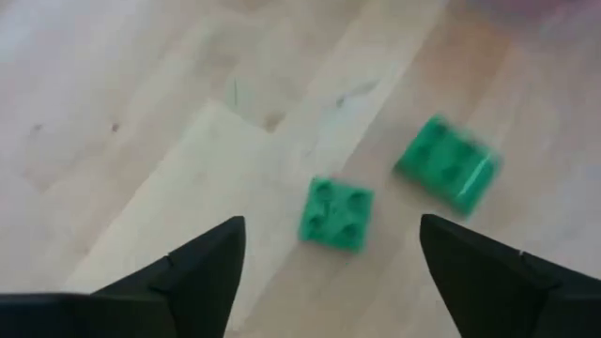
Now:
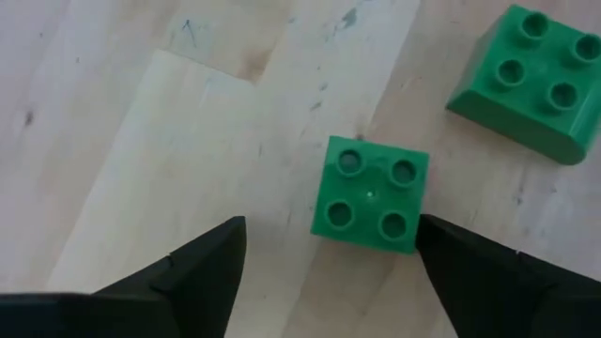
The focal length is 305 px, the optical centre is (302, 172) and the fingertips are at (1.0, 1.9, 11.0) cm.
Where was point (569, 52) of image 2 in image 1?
[460, 150]
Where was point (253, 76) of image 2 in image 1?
[270, 129]
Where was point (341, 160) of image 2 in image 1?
[318, 190]
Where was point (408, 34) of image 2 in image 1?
[375, 119]
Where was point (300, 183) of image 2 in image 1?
[288, 203]
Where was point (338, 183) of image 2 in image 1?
[316, 204]
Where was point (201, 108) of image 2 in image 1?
[231, 143]
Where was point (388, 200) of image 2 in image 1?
[347, 217]
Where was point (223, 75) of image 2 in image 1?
[251, 125]
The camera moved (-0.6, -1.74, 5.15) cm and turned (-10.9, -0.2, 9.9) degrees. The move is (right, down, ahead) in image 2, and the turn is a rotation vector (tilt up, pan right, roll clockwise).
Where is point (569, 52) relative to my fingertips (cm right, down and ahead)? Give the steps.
In image 1: (460, 150)
Lens distortion: small
With the camera's turn undone = (460, 150) rotated by (10.9, 0.2, -9.9) degrees = (456, 62)
Parallax in x = 456 - 569 = -113 px
Pixels from centre = 456 - 302 = 154 px
Depth = (focal length · move right - pixels from centre · move ahead) / parallax = (305 · (-0.6) - 154 · 5.15) / (-113) = (-183 - 793.1) / (-113) = -976.1 / (-113) = 8.6 cm
Right of the camera = (x - centre x) · depth / focal length = (569 - 302) · 8.6 / 305 = 7.5 cm
Down from the camera = (y - centre y) · depth / focal length = (52 - 172) · 8.6 / 305 = -3.4 cm
Offset = (right, down, depth) - fingertips = (7.5, -3.4, 8.6) - (1.0, 1.9, 11.0) = (6.5, -5.3, -2.4) cm
Would the fingertips close on that exact spot? no
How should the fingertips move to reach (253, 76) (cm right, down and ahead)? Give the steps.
In image 1: (270, 129)
Lens distortion: small
With the camera's turn undone = (270, 129) rotated by (10.9, 0.2, -9.9) degrees = (257, 74)
Parallax in x = 257 - 253 = 4 px, too small to triangulate
Depth ≈ 11.5 cm
Right of the camera = (x - centre x) · depth / focal length = (253 - 302) · 11.5 / 305 = -1.8 cm
Down from the camera = (y - centre y) · depth / focal length = (76 - 172) · 11.5 / 305 = -3.6 cm
Offset = (right, down, depth) - fingertips = (-1.8, -3.6, 11.5) - (1.0, 1.9, 11.0) = (-2.8, -5.5, 0.5) cm
Would the fingertips close on that exact spot? no
